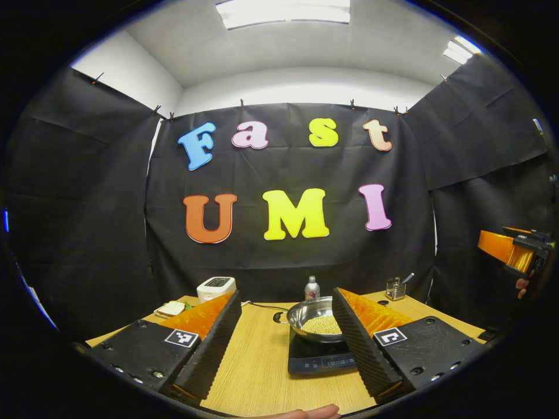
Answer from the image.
1. Say the depth of the small bottle near (312, 288).
A: 194.5 cm
B: 109.7 cm
C: 61.8 cm
D: 34.9 cm
C
2. Give me the direct distance from the white toaster near (216, 287) to the sandwich near (172, 308).
A: 12.8 cm
B: 23.2 cm
C: 7.1 cm
B
3. How far into the scene is the utensil holder near (395, 288), counting from the camera?
A: 87.4 cm
B: 37.0 cm
C: 24.1 cm
D: 56.9 cm
D
4. How far is the sandwich near (172, 308) from where the picture was taken?
A: 112.4 cm
B: 54.6 cm
C: 231.4 cm
B
5. What's the distance from my viewpoint to the white toaster near (216, 287)?
A: 129.4 cm
B: 61.1 cm
C: 28.9 cm
D: 13.6 cm
B
6. I need the actual distance from the utensil holder near (395, 288) to the surface at (370, 152), not the on-screen one.
A: 161.2 cm
B: 85.9 cm
B
7. Give the depth of the surface at (398, 242) relative to the camera.
A: 84.4 cm
B: 124.2 cm
A
